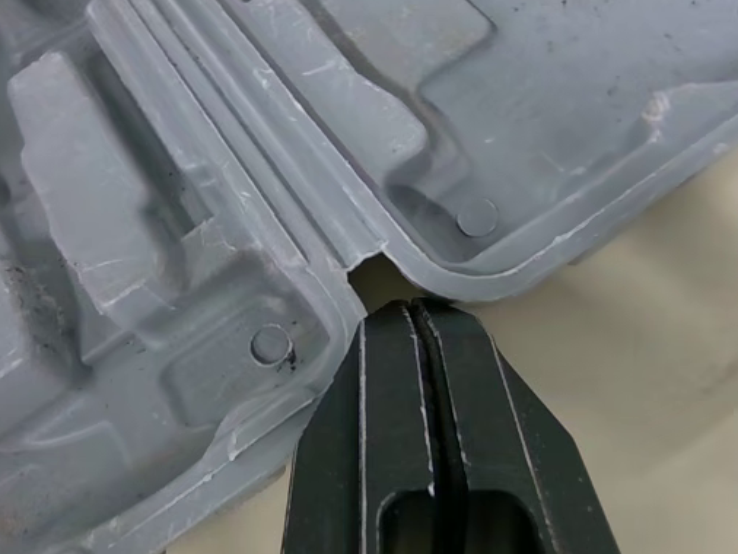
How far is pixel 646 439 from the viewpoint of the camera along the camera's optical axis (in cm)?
10.3

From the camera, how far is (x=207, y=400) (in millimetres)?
109

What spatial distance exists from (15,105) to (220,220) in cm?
5.5

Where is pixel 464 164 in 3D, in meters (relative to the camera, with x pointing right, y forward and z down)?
(0.019, 0.113, -0.022)

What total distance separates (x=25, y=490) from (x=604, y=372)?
112 mm

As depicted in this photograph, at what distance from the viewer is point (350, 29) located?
124 millimetres

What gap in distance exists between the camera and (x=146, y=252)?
10.7 cm

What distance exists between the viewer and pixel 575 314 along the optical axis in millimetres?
111

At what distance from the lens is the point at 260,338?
0.362 feet

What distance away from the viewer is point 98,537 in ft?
0.291

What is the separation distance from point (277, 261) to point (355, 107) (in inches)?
1.36

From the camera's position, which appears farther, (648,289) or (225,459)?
(648,289)

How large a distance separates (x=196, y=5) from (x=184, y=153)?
35 mm

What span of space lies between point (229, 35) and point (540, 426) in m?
0.096

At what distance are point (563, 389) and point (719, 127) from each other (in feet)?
0.169

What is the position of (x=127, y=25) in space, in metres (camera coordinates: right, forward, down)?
(-0.052, 0.123, -0.055)

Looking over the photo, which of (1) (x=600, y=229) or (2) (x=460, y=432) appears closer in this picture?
(2) (x=460, y=432)

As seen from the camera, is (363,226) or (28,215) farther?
(28,215)

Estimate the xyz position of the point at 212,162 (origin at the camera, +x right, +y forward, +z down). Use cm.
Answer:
(-3.0, 10.9, -2.2)

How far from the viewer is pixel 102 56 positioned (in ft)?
0.437

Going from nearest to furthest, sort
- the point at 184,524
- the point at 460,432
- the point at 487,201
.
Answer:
the point at 460,432 < the point at 184,524 < the point at 487,201

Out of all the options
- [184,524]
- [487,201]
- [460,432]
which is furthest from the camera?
[487,201]

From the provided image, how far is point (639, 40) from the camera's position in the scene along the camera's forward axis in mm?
117
